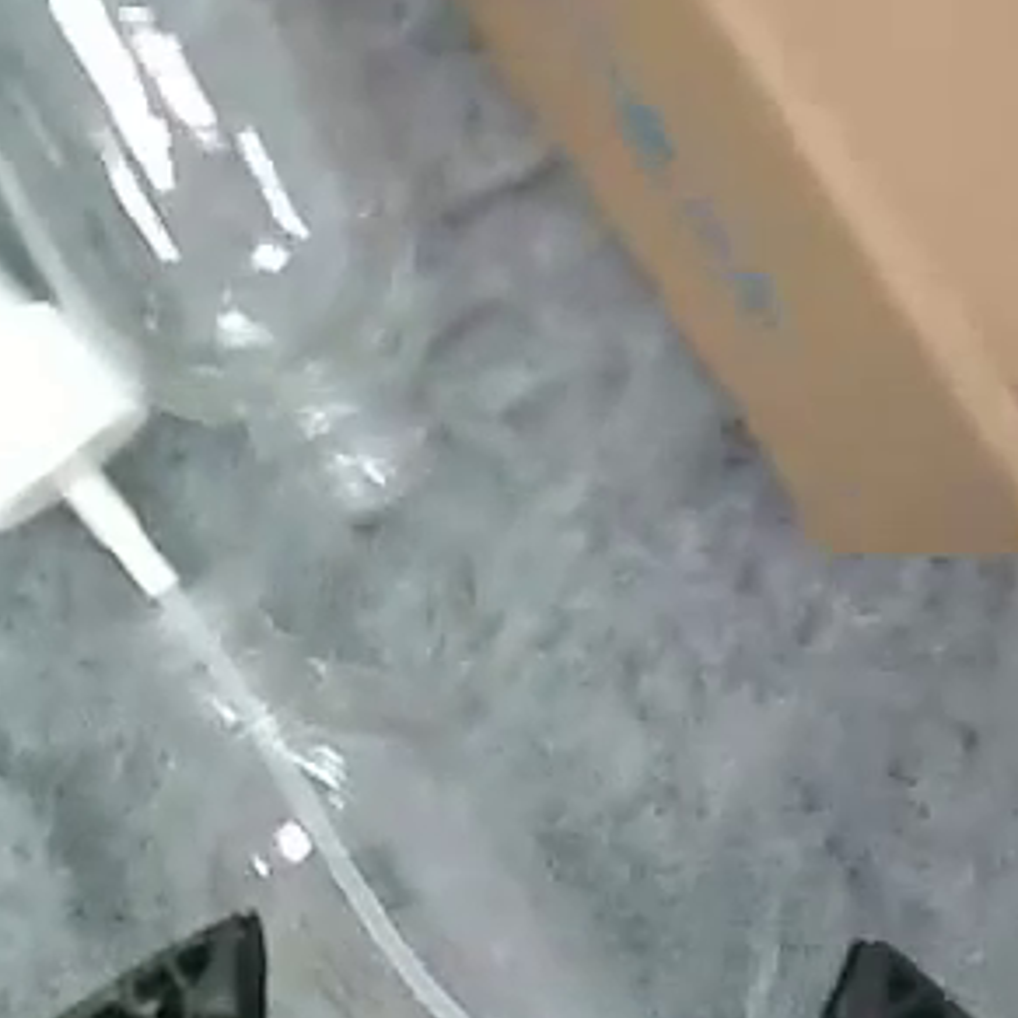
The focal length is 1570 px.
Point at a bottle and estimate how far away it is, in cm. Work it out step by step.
Location: (201, 215)
Opposite edges: (29, 237), (302, 72)
Size in pixels = √((302 - 29)² + (237 - 72)²) = 319 px
Real size ≈ 4.3 cm
Depth = focal length · real size / size in pixels = 1570 · 4.3 / 319 = 21.2 cm
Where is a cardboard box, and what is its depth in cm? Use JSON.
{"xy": [995, 176], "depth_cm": 23.5}
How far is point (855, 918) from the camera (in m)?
0.232
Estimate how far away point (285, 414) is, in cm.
21.1
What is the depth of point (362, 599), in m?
0.214
